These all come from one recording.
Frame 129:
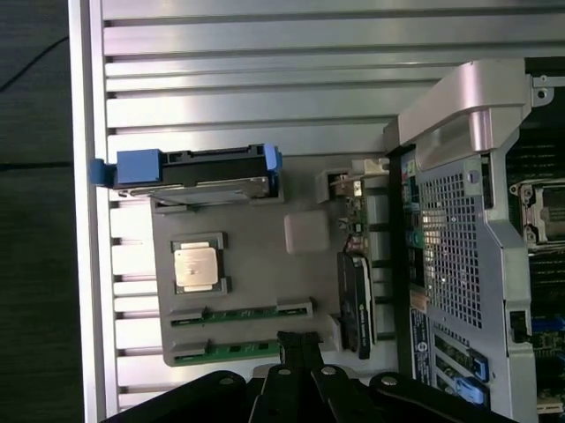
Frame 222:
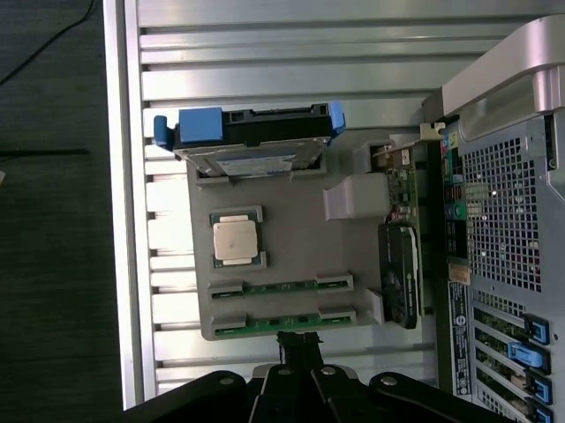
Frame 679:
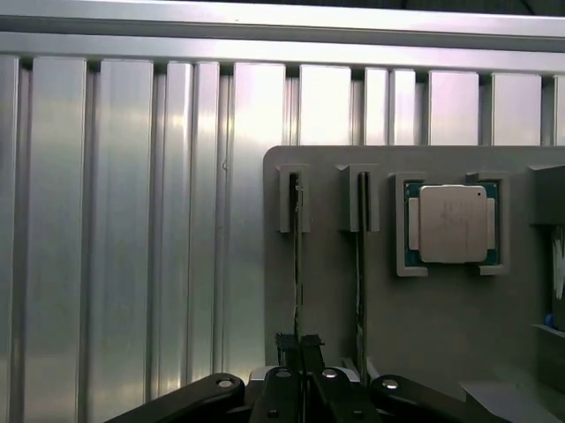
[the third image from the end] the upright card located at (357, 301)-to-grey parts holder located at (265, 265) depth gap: 7.1 cm
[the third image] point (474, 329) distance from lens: 20.4 cm
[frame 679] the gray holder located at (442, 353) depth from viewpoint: 20.3 cm
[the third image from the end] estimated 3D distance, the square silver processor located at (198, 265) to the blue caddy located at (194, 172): 15.6 cm
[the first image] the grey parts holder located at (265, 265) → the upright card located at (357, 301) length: 11.0 cm
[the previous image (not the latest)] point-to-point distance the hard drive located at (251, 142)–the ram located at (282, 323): 20.6 cm
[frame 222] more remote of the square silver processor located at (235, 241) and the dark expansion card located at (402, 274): the square silver processor
